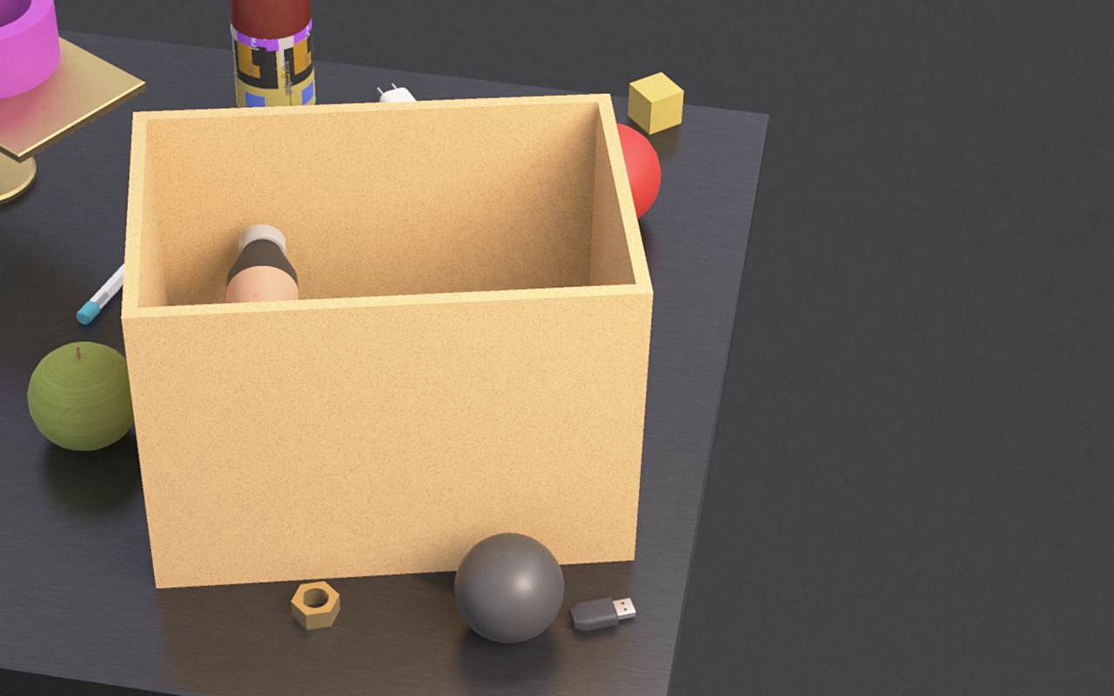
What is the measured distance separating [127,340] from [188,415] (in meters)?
0.066

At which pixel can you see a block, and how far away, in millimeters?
(655, 103), 1776 millimeters

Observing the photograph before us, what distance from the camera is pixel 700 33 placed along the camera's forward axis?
3.391m

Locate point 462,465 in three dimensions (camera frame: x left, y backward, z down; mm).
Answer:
(57, -1371, 71)

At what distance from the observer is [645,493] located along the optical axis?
4.881 feet

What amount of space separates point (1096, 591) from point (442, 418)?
1.400m

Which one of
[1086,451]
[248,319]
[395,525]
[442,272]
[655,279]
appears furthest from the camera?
[1086,451]

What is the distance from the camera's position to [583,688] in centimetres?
136.1

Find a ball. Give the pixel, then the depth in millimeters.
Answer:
(509, 587), 1342 millimeters

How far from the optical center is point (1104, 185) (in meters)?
3.130

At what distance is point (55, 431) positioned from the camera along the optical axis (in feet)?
4.820

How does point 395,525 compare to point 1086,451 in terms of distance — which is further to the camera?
point 1086,451

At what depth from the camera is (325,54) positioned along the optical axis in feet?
10.898

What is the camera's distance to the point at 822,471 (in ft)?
8.809

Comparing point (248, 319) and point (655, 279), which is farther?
point (655, 279)

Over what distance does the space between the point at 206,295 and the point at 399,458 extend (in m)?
0.226

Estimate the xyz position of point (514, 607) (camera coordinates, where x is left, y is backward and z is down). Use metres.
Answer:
(0.025, -1.344, 0.154)

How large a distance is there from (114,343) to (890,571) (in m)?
1.222

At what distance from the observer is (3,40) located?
5.175 ft
